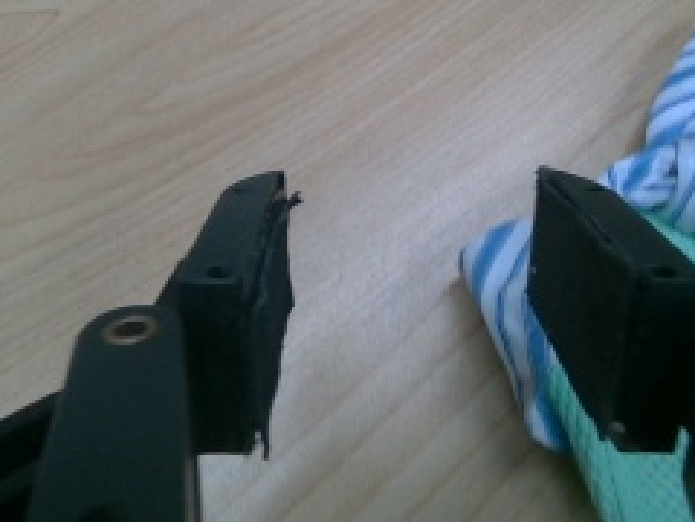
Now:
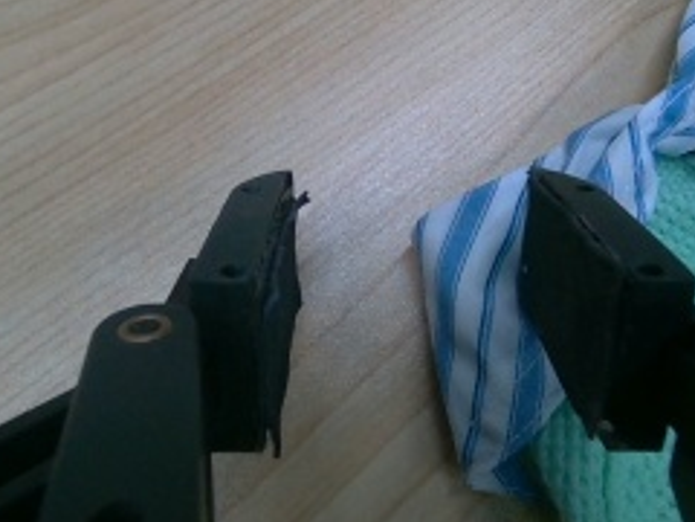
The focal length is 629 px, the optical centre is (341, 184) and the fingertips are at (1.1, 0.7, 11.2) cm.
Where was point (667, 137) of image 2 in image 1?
[638, 190]
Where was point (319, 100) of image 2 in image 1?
[386, 176]
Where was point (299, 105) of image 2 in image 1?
[371, 181]
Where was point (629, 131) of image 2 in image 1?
[609, 180]
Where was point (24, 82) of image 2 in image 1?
[171, 168]
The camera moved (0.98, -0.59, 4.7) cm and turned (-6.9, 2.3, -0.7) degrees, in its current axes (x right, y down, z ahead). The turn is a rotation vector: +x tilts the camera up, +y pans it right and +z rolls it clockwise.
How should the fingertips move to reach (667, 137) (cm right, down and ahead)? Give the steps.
Same point in image 1: (638, 190)
Lens distortion: small
Without the rotation = (638, 190) rotated by (6.9, -2.3, 0.7) degrees = (610, 118)
Disparity in x = 610 - 667 = -57 px
Pixels from centre = 610 - 341 = 269 px
Depth = (focal length * move right - pixels from centre * move ahead) / disparity = (629 * 0.98 - 269 * 4.7) / (-57) = (616.42 - 1264.3) / (-57) = -647.88 / (-57) = 11.4 cm
Right of the camera = (x - centre x) * depth / focal length = (667 - 341) * 11.4 / 629 = 5.9 cm
Down from the camera = (y - centre y) * depth / focal length = (137 - 184) * 11.4 / 629 = -0.9 cm
Offset = (right, down, depth) - fingertips = (5.9, -0.9, 11.4) - (1.1, 0.7, 11.2) = (4.8, -1.6, 0.2) cm
Would closing now pinch that exact spot? maybe
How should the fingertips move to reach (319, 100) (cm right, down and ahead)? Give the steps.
Same point in image 1: (386, 176)
Lens distortion: small
Without the rotation = (386, 176) rotated by (6.9, -2.3, 0.7) degrees = (361, 100)
Disparity in x = 361 - 319 = 42 px
Pixels from centre = 361 - 341 = 20 px
Depth = (focal length * move right - pixels from centre * move ahead) / disparity = (629 * 0.98 - 20 * 4.7) / 42 = (616.42 - 94) / 42 = 522.42 / 42 = 12.4 cm
Right of the camera = (x - centre x) * depth / focal length = (319 - 341) * 12.4 / 629 = -0.4 cm
Down from the camera = (y - centre y) * depth / focal length = (100 - 184) * 12.4 / 629 = -1.7 cm
Offset = (right, down, depth) - fingertips = (-0.4, -1.7, 12.4) - (1.1, 0.7, 11.2) = (-1.5, -2.4, 1.2) cm
Would closing now pinch that exact spot? no
